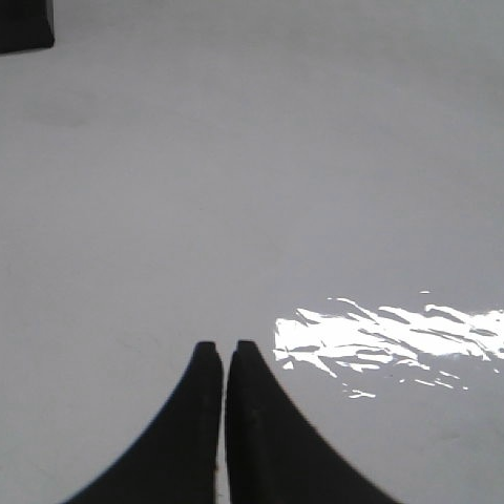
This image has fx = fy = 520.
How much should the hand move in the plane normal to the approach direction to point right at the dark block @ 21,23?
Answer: Left: 6.2 in, up: 3.2 in
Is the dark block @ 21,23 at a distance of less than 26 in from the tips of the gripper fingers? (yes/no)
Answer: Yes
